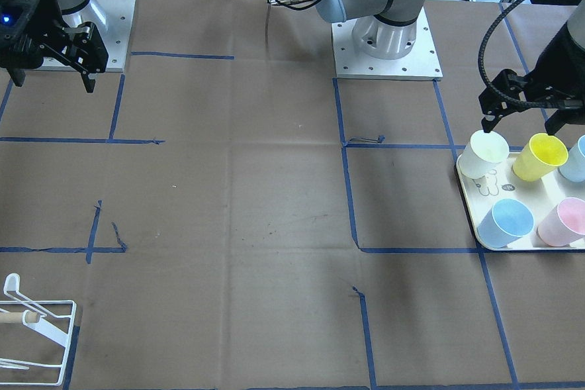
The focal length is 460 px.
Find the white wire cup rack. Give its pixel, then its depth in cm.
(5, 354), 74.5 cm
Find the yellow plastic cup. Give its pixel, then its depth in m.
(541, 155), 0.931 m
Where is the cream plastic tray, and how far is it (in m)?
(539, 194), 0.943 m
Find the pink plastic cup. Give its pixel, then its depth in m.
(573, 219), 0.874 m
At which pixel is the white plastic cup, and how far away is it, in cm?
(484, 149), 94.3 cm
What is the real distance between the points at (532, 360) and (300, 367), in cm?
39.7
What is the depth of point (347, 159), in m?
0.97
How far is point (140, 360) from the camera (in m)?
0.75
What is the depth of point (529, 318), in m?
0.82
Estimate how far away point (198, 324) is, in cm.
78.6
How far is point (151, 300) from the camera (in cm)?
80.1
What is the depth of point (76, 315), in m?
0.78
